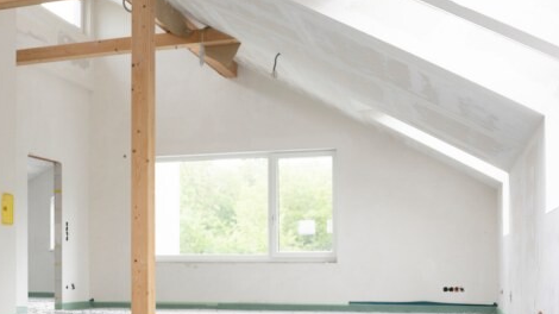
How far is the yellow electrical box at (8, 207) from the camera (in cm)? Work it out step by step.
Opposite edges: (7, 192), (7, 225)
Actual span ~ 36.4 cm
Apparent span = 225 - 192 = 33 px
Focal length ~ 750 px
Distance from the camera = focal length * actual span / apparent span = 750 * 36.4 / 33 = 827.3 cm
